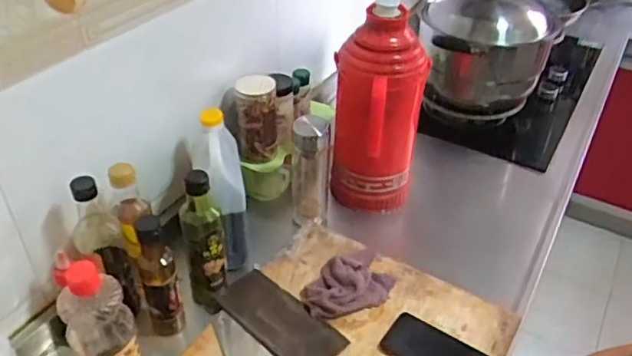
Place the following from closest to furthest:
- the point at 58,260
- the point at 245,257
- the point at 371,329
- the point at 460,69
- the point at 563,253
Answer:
the point at 58,260 → the point at 371,329 → the point at 245,257 → the point at 460,69 → the point at 563,253

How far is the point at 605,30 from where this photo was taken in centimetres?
181.2

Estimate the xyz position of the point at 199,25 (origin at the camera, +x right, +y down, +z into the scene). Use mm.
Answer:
(-189, -248, 937)

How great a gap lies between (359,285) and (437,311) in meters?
0.126

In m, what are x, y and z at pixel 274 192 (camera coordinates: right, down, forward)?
(-0.081, 0.027, 1.114)

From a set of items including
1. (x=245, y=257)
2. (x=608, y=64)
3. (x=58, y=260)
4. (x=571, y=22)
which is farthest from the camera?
(x=608, y=64)

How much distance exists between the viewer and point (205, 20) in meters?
0.944

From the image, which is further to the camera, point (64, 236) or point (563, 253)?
point (563, 253)

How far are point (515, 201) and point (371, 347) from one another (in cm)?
62.5

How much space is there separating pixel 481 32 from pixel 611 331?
1.375 m

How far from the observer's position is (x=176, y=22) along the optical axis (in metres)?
0.877

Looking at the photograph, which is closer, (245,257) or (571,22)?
(245,257)

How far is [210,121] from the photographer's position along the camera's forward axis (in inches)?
35.25

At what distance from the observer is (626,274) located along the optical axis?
6.871 feet

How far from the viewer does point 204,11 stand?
93.4cm

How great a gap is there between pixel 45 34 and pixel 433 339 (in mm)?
641

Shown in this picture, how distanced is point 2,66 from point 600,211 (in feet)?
6.800

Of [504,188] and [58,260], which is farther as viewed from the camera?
[504,188]

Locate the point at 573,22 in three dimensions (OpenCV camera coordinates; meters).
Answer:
(0.752, -0.454, 1.682)

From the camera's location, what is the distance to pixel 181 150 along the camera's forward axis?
36.83 inches

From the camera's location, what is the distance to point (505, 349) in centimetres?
83.2

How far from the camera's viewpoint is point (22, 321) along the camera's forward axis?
0.785 m

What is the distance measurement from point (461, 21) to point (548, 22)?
206 millimetres
